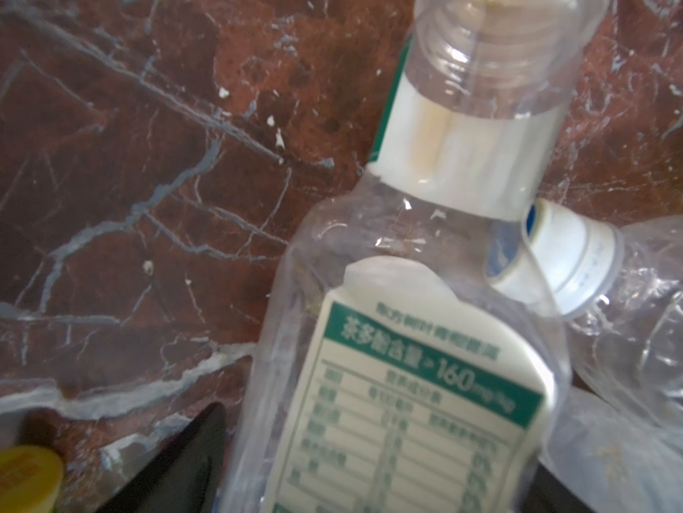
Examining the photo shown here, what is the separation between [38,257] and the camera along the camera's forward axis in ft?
0.303

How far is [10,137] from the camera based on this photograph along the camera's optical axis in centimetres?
8.5

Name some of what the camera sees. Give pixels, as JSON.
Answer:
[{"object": "green-labelled bottle", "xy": [414, 400]}]

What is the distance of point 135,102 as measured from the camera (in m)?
0.086

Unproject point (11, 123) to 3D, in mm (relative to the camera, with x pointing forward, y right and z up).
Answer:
(84, -96, 36)

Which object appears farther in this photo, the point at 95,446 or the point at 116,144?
the point at 95,446

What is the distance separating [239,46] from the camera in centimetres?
8.6

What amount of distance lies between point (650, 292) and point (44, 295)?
0.580 feet

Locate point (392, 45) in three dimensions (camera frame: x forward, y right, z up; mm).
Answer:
(91, 16, 63)

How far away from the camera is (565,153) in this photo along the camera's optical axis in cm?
10.5

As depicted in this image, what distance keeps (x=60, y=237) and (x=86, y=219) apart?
0.40 inches

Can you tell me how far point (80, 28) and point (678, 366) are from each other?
0.177 meters

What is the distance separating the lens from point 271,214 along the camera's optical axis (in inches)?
3.86

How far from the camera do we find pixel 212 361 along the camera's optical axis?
0.350ft

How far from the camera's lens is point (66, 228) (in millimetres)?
92

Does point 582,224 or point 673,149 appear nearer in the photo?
point 582,224

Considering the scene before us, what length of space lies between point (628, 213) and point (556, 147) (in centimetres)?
4.3
